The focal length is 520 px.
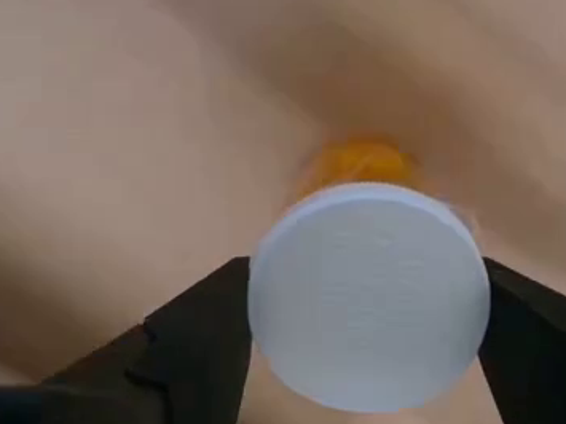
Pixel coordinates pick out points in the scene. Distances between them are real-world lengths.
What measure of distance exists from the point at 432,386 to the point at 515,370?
0.063 ft

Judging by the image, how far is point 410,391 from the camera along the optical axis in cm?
10.1

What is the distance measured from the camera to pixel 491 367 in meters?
0.094

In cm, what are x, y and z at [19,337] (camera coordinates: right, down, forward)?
(-9.7, 4.6, 20.1)

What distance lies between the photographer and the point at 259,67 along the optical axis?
15.1cm

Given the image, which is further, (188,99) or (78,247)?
(78,247)

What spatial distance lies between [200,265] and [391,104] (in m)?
0.085

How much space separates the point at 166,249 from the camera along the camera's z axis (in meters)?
0.182

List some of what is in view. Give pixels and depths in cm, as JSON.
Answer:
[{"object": "white cap", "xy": [369, 294], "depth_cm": 9.6}]

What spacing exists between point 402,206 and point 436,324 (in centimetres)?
2.3

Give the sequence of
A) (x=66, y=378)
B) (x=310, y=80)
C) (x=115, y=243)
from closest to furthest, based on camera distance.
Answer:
(x=66, y=378) → (x=310, y=80) → (x=115, y=243)

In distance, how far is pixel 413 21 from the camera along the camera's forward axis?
138 millimetres

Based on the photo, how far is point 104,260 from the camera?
0.618 feet

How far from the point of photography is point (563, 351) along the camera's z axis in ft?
0.232

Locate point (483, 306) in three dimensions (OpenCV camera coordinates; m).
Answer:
(0.036, 0.017, 0.092)

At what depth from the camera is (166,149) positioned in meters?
0.166

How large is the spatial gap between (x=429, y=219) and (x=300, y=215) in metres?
0.023

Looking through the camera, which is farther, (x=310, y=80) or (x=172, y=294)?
(x=172, y=294)
